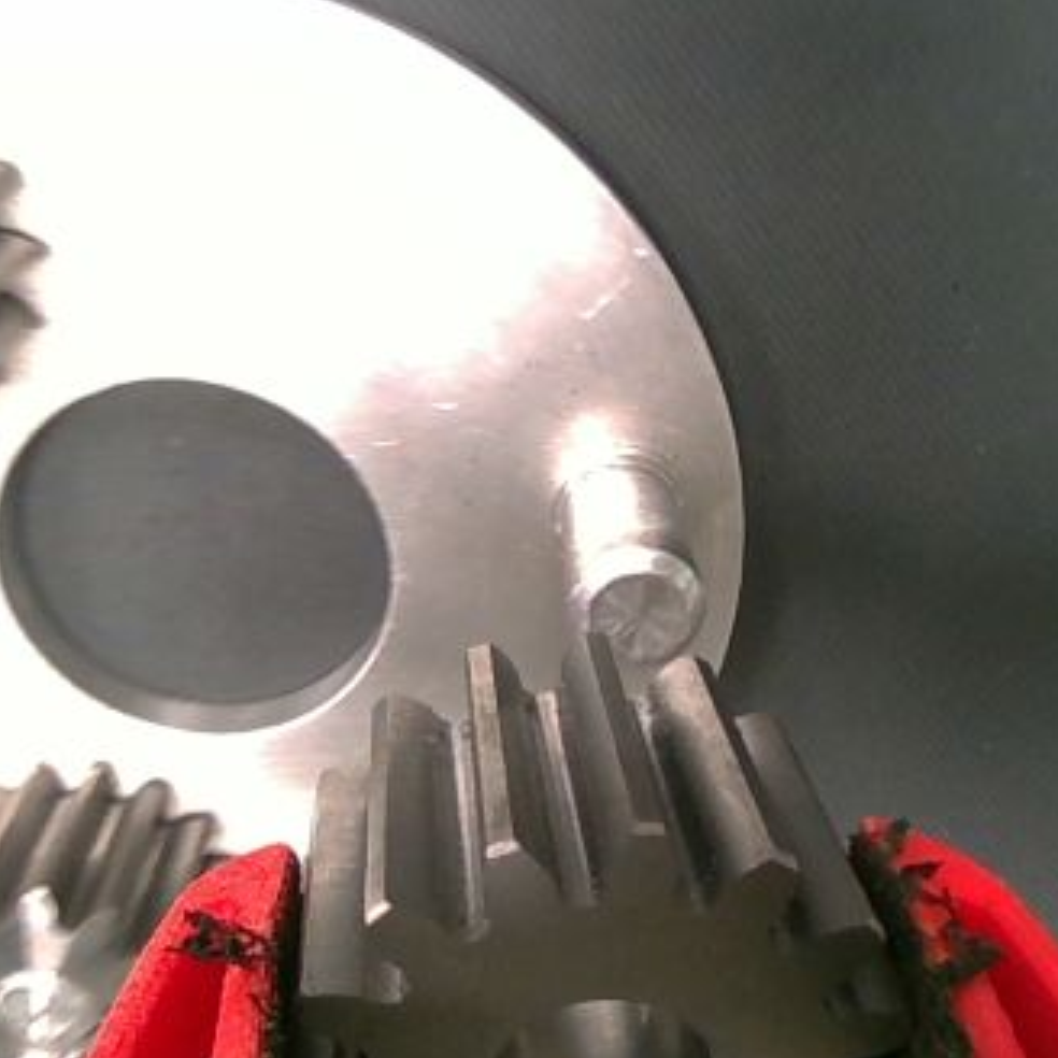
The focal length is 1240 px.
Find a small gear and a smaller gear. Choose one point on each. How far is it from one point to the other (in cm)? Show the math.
Small gear: pixel (598, 991), depth ≈ 7.9 cm
Smaller gear: pixel (11, 946), depth ≈ 15.0 cm
Offset in the image plane ≈ 6.8 cm
Depth offset = 15.0 - 7.9 = 7.1 cm
Total distance = √(offset in the image plane² + depth offset²) = √(6.8² + 7.1²) = 9.8 cm
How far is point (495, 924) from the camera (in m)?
0.077
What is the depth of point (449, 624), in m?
0.161
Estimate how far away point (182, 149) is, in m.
0.135
